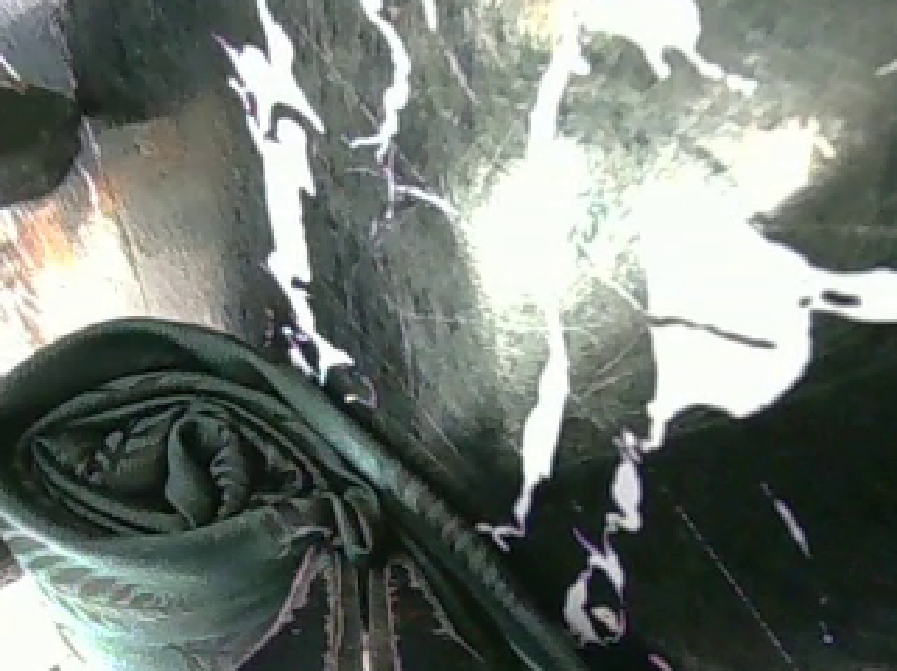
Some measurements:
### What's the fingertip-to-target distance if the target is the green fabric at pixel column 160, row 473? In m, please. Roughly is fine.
0.03 m

